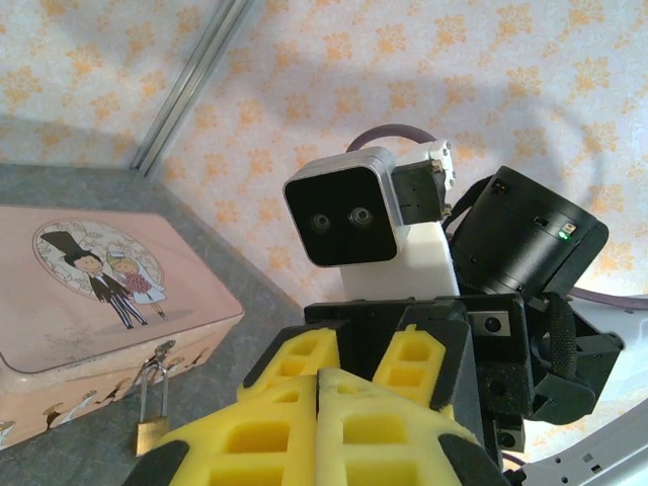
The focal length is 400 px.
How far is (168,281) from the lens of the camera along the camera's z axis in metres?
0.405

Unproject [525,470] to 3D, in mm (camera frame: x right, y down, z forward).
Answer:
(213, 233, 405)

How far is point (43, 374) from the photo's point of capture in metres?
0.251

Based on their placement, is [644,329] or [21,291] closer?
[644,329]

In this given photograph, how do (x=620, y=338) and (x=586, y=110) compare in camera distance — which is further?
(x=586, y=110)

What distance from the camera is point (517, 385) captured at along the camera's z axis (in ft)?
0.477

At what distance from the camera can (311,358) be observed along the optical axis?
0.138 meters

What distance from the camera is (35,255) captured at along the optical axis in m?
0.322

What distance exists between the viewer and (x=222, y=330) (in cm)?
43.5

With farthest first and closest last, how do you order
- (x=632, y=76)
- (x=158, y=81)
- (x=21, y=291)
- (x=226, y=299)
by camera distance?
(x=158, y=81) → (x=632, y=76) → (x=226, y=299) → (x=21, y=291)

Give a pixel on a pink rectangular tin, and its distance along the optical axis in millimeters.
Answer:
[92,305], 319 millimeters

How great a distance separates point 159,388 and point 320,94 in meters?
0.541

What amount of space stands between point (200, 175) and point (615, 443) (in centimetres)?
74.5

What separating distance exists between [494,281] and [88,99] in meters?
0.661

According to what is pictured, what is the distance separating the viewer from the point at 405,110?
676mm

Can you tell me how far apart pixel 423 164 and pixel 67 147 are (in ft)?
2.248

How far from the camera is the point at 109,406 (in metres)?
0.354

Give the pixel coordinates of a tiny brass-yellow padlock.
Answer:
[150,436]

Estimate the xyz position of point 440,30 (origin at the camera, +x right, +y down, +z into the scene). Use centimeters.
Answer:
(19.8, -34.6, 64.1)
